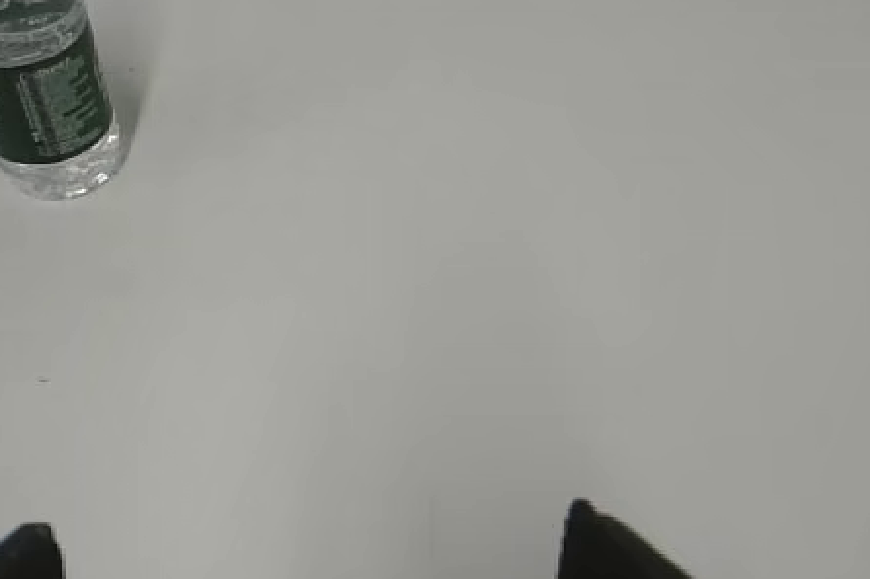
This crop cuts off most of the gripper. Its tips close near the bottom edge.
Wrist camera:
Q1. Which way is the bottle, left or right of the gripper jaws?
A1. Left.

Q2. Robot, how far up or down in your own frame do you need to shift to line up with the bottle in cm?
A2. 1.9 cm up.

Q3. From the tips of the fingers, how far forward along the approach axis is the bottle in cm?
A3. 32.6 cm.

